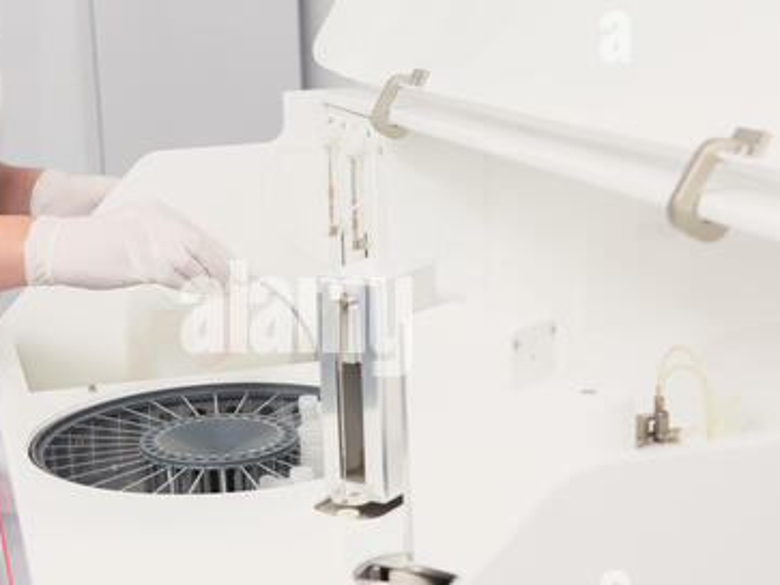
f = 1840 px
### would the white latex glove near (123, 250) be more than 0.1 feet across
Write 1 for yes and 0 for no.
1

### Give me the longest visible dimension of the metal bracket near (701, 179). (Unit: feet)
0.3 feet

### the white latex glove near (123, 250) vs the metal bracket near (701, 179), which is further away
the white latex glove

